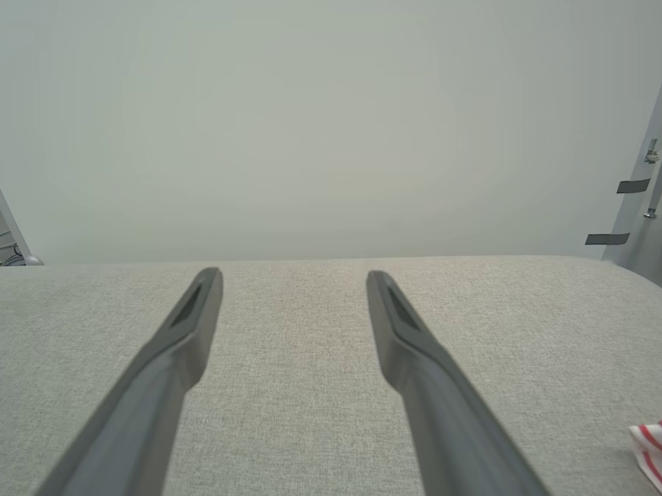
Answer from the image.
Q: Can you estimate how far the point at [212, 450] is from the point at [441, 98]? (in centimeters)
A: 54.8 cm
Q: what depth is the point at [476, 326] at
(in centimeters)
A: 34.3 cm
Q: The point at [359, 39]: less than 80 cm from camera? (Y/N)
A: Y
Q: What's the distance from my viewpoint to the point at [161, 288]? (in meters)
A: 0.404 m
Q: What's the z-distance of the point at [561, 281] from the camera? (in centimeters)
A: 42.2 cm
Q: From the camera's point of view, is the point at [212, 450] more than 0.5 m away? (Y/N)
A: N
